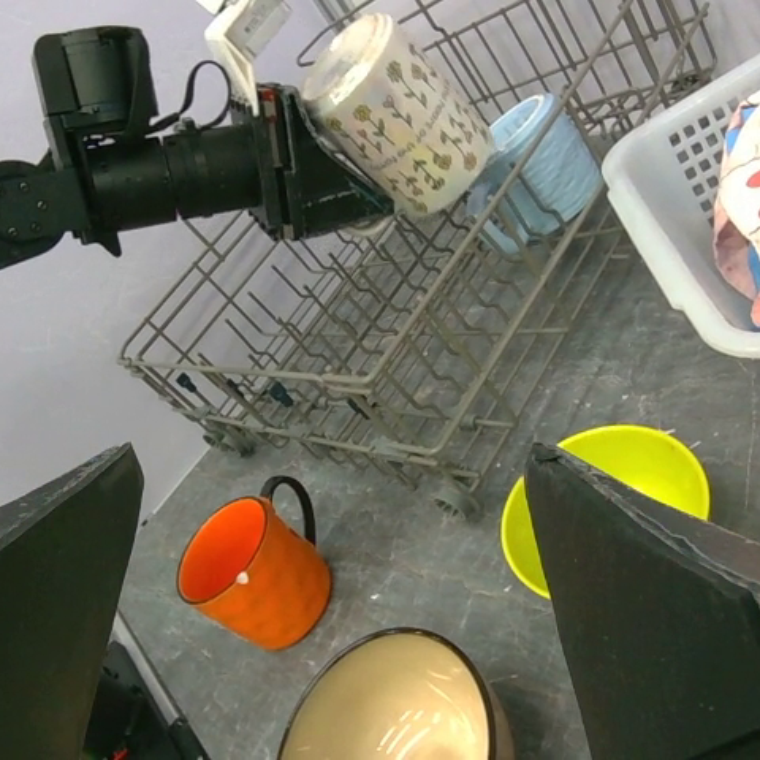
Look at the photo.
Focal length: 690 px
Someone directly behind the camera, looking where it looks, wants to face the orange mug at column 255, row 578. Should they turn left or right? left
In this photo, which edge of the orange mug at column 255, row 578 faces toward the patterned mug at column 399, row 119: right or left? right
